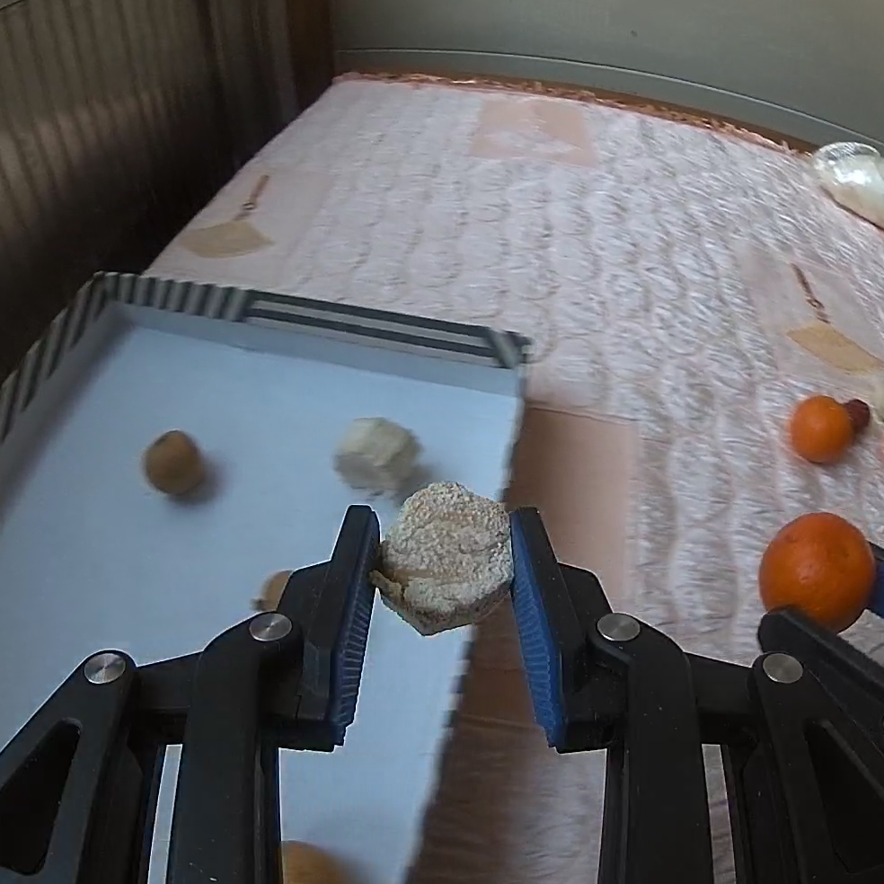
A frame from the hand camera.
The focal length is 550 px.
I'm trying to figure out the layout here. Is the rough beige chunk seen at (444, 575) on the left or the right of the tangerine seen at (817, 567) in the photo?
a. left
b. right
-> a
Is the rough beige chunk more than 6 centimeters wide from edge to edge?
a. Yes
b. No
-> b
